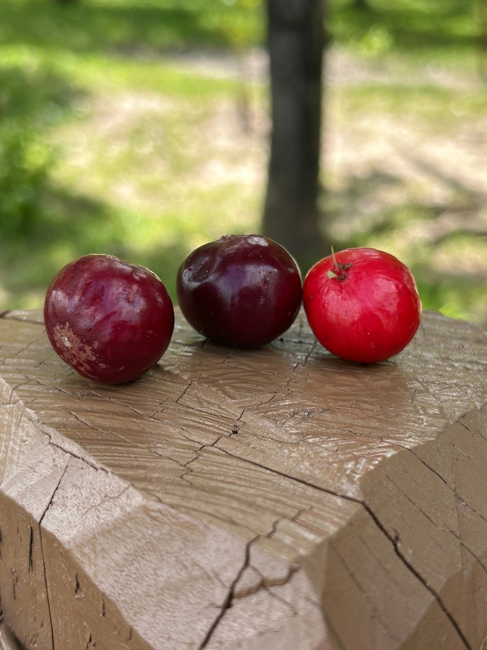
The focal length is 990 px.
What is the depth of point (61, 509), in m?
0.202
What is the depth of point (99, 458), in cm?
19.8
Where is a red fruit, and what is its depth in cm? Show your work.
Pixel: (108, 318)
Opposite edges: (54, 278), (159, 357)
Size in the image = sqrt((159 - 54)^2 + (357 - 278)^2) = 131 px
Real size: about 2.9 cm
Depth = focal length * real size / size in the image = 990 * 2.9 / 131 = 21.9 cm
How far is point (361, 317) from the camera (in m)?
0.228
